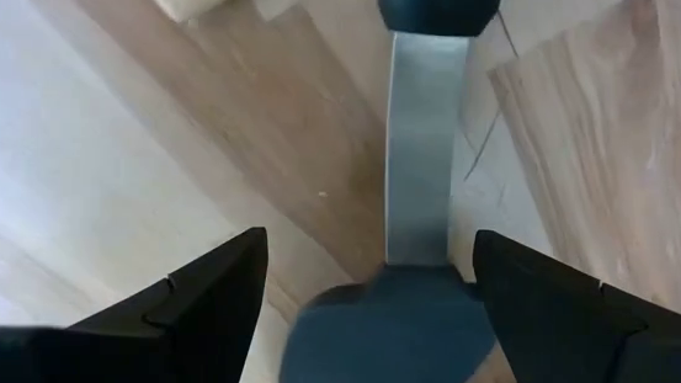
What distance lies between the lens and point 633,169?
128 millimetres

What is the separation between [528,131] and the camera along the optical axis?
0.119 meters

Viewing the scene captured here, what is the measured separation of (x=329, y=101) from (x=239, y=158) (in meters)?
0.032

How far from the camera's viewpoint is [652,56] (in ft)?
0.357

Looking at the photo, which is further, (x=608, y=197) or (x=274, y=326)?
(x=274, y=326)

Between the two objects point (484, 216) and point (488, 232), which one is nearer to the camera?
point (488, 232)

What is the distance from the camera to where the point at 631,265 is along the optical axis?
0.494 feet

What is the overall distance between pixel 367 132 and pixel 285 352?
0.227 feet

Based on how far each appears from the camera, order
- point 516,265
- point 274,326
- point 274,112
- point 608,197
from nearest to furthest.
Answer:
point 516,265, point 274,112, point 608,197, point 274,326

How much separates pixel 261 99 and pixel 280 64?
0.011m

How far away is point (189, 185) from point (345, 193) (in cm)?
4.9

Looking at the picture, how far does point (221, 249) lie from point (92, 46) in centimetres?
6.2

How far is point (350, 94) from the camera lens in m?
0.110

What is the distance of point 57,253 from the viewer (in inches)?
5.27

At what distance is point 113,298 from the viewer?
0.146m

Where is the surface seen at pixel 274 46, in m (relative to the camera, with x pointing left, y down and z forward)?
(0.017, -0.038, 0.102)

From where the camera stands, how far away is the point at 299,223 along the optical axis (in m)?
0.132

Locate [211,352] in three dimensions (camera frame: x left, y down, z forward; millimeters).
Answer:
(23, 28, 70)

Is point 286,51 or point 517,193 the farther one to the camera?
point 517,193

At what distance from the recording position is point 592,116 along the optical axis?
4.62 inches

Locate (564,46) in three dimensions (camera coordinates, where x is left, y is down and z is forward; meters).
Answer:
(-0.060, -0.039, 0.106)

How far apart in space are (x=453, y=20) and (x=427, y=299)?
0.068 metres

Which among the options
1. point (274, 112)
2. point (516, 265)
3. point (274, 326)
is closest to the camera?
point (516, 265)
